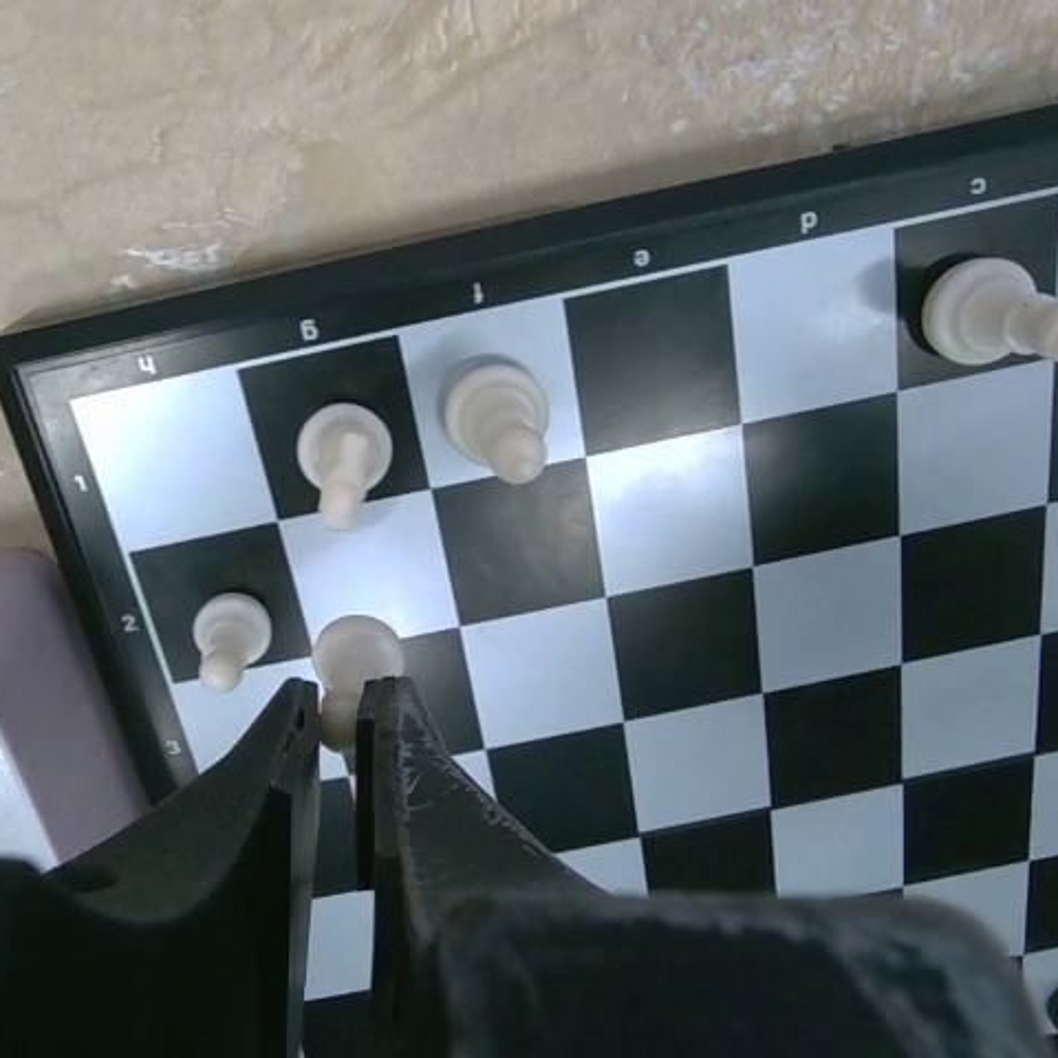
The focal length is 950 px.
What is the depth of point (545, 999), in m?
0.030
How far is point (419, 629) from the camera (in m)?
0.202
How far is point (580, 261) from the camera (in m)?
0.176
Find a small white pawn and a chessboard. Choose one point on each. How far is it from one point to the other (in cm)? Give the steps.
Small white pawn: pixel (232, 629), depth ≈ 19.3 cm
Chessboard: pixel (869, 638), depth ≈ 20.7 cm
Difference in the image plane ≈ 13.7 cm
Depth difference = 20.7 − 19.3 = 1.4 cm
Distance = √(difference in the image plane² + depth difference²) = √(13.7² + 1.4²) = 13.8 cm
